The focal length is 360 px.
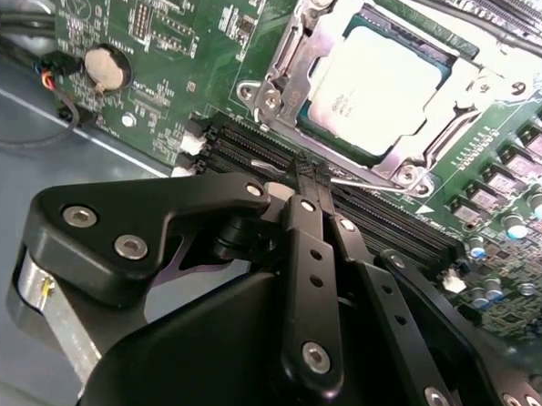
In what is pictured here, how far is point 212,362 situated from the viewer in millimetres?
61

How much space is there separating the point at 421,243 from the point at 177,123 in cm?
14.1

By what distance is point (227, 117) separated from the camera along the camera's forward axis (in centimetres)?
17.4

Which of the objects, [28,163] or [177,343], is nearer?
[177,343]

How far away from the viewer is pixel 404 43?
131 millimetres

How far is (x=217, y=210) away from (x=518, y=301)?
0.187 m

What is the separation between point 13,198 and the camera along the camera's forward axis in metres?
0.157

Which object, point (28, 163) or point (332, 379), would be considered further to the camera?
point (28, 163)

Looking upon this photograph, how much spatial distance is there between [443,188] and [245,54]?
109 millimetres

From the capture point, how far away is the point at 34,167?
171mm

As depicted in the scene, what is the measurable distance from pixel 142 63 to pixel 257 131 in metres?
0.063

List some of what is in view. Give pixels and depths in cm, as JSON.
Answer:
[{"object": "thin metal locking lever", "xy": [361, 184], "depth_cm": 17.8}, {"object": "cpu cover", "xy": [282, 94], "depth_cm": 15.4}]

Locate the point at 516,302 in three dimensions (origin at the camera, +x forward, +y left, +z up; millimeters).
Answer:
(196, -137, -55)

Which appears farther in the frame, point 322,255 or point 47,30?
point 47,30

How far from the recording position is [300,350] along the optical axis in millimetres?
62

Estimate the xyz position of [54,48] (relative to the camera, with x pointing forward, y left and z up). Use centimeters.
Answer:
(19.7, 11.8, 8.4)

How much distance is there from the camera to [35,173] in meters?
0.169

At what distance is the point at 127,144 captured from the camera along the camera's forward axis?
0.669 ft
